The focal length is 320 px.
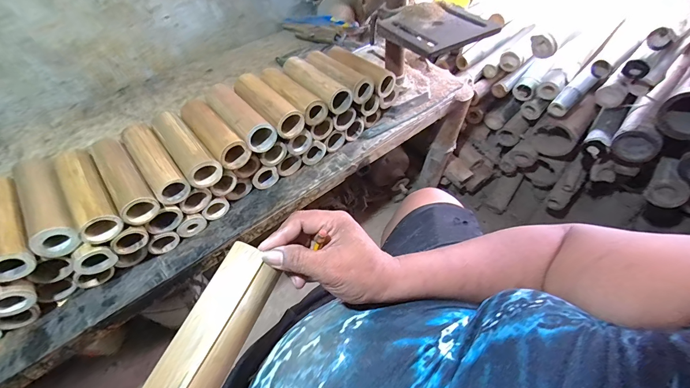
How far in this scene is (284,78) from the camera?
2.172 feet

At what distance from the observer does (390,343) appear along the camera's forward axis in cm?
28.0

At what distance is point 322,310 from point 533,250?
23.6cm

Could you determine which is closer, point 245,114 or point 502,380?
point 502,380

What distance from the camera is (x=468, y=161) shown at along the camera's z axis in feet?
3.737

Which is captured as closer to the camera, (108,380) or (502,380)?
(502,380)

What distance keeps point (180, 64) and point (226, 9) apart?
225 mm

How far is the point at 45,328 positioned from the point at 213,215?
30.2cm

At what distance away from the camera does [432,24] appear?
23.60 inches

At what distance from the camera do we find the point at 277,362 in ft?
1.019

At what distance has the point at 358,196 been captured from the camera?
1.130 meters

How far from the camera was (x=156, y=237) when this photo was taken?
1.811 ft

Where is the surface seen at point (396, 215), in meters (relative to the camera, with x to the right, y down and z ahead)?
(0.110, 0.045, 0.683)

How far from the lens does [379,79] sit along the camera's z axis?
2.172 ft

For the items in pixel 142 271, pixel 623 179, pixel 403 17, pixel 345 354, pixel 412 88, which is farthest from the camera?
pixel 623 179

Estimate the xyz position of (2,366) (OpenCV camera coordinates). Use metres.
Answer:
(-0.514, 0.258, 0.482)

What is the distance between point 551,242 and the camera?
13.77 inches

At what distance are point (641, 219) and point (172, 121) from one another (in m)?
1.444

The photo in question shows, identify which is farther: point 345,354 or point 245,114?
point 245,114

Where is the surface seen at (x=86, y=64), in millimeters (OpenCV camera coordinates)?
(-705, -351, 876)

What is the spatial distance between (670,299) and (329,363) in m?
0.252

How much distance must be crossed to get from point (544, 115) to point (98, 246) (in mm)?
1120

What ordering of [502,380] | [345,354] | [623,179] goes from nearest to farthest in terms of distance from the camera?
[502,380] < [345,354] < [623,179]
